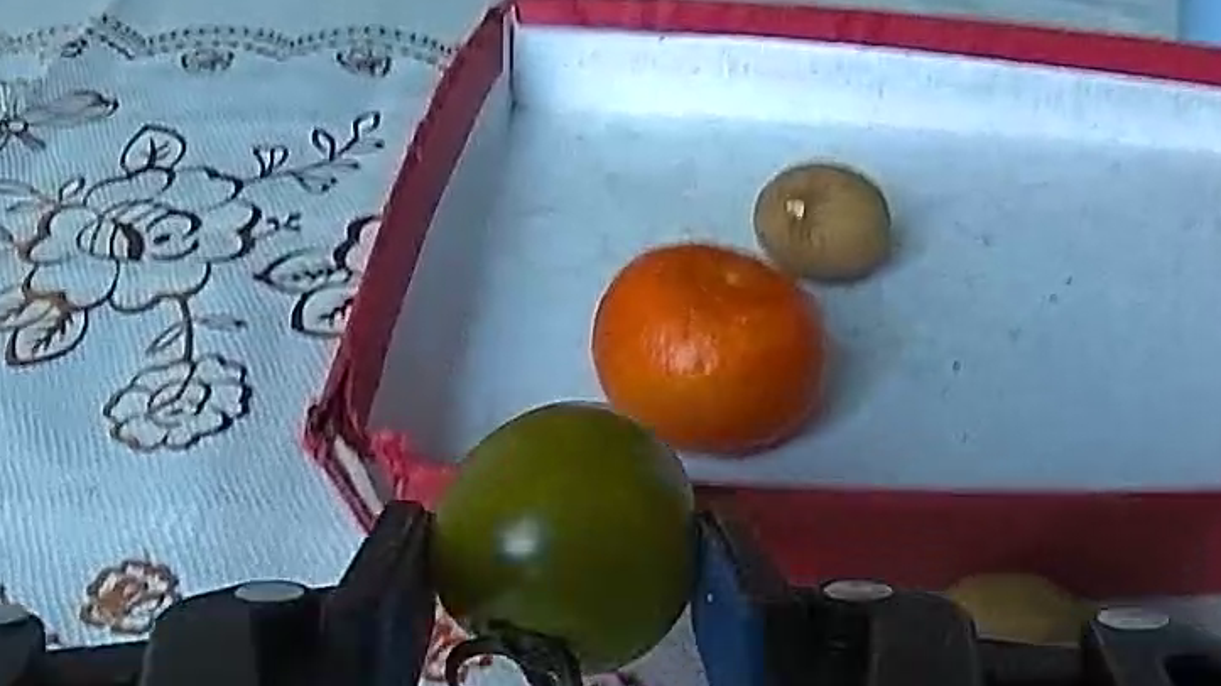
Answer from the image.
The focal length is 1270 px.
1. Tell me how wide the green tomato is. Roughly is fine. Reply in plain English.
The green tomato: about 32 mm.
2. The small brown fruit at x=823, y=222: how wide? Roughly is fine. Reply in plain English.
Looks like 32 mm.
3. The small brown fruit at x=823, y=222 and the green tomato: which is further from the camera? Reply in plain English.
the small brown fruit
